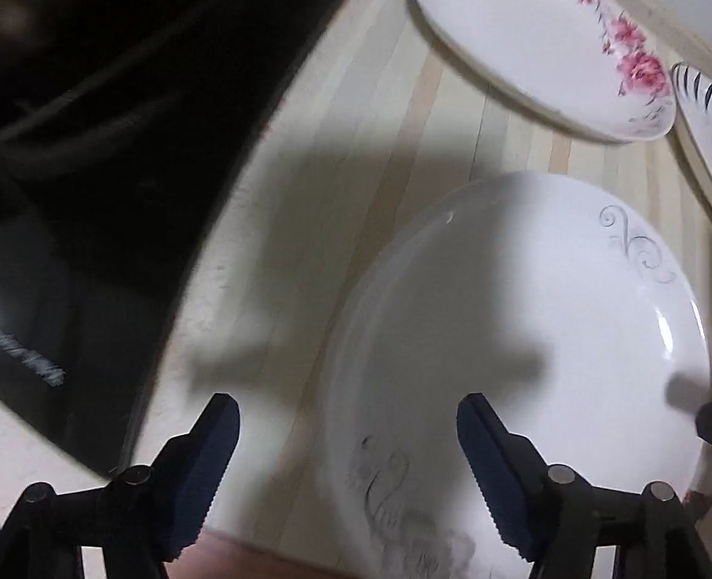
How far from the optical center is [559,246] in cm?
18.2

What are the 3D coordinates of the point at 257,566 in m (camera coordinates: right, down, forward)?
(-0.048, 0.137, 0.147)

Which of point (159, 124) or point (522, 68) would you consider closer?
point (159, 124)

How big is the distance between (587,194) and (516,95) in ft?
0.24

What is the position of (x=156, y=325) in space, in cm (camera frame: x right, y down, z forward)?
(-9.6, 1.7, 16.4)

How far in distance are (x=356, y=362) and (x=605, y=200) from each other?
0.15m

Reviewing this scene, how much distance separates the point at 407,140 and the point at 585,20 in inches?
9.61

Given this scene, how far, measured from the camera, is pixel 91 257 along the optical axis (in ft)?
0.55

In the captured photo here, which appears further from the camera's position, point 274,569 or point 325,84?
point 325,84

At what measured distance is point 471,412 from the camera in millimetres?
98

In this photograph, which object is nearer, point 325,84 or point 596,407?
point 596,407

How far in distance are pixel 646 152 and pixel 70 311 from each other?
1.266 ft

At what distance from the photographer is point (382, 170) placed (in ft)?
0.61

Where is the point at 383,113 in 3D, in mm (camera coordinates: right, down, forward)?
(16, -97, 194)

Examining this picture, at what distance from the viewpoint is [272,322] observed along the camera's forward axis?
170mm

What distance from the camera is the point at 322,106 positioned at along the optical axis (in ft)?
0.63

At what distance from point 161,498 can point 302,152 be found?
0.553 ft

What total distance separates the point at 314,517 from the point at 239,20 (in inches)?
11.69

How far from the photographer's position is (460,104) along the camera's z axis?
19.8 cm

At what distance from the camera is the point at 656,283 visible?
6.53 inches

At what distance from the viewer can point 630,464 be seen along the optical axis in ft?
0.50
